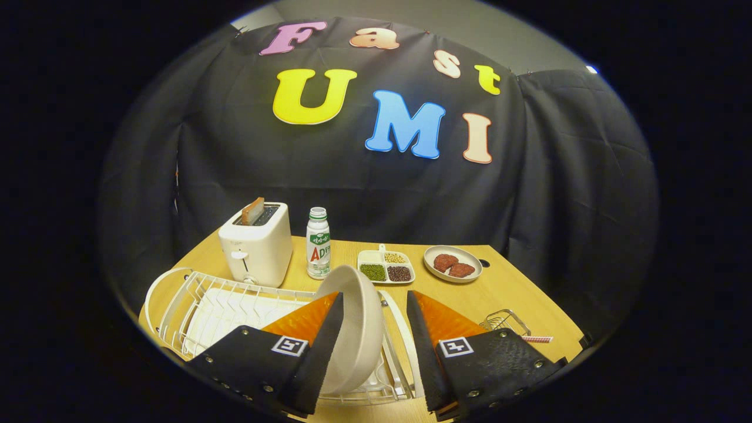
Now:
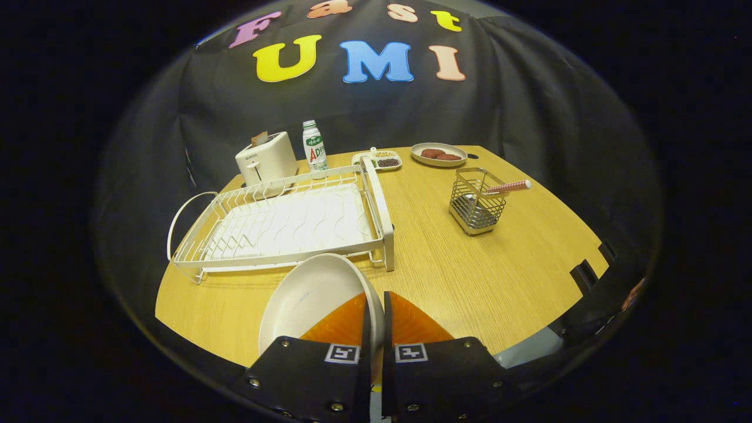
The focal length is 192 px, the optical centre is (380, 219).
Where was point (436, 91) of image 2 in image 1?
[457, 175]
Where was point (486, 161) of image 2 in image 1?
[496, 269]
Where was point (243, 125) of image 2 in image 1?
[241, 168]
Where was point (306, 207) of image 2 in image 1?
hidden
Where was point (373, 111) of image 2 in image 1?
[388, 192]
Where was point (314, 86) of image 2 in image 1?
[331, 141]
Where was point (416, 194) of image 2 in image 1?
hidden
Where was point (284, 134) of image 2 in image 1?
[284, 208]
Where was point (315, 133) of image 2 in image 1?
[323, 228]
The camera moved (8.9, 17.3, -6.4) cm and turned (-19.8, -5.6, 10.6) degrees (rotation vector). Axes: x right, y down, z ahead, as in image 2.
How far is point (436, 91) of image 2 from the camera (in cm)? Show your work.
Same point in image 1: (457, 175)
Lens distortion: too large to triangulate
Estimated depth ~ 72.4 cm
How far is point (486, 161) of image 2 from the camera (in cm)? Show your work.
Same point in image 1: (496, 269)
Lens distortion: too large to triangulate
Estimated depth ~ 65.8 cm
